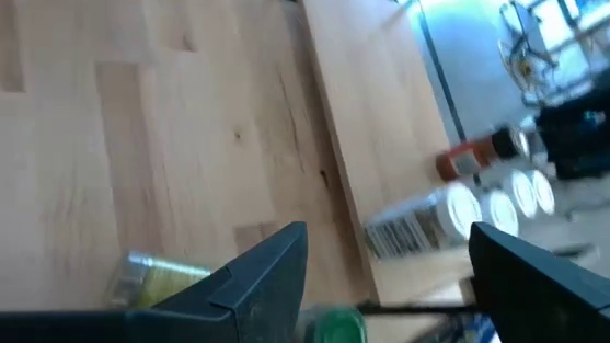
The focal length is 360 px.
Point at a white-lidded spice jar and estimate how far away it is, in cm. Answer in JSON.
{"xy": [424, 224], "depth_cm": 29.6}
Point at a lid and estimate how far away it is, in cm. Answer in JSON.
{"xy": [336, 334], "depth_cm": 23.3}
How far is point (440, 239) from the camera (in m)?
0.293
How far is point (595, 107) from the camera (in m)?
2.664
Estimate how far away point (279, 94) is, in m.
0.401
